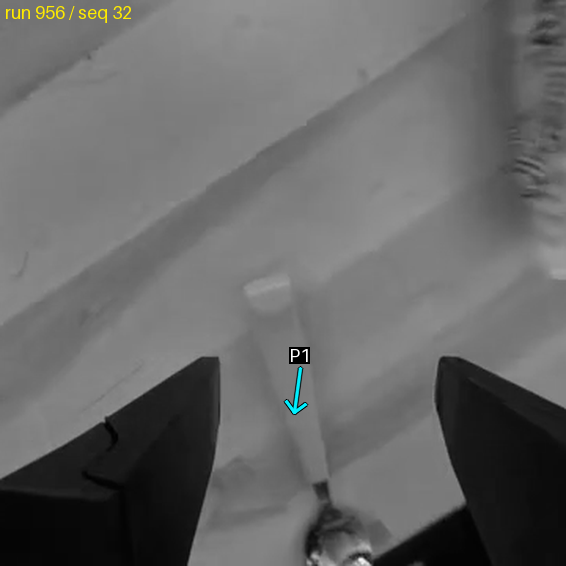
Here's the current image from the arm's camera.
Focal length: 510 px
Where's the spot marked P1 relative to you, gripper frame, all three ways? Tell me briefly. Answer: 0.7 cm left, 4.6 cm down and 5.6 cm forward in the hand's frame.
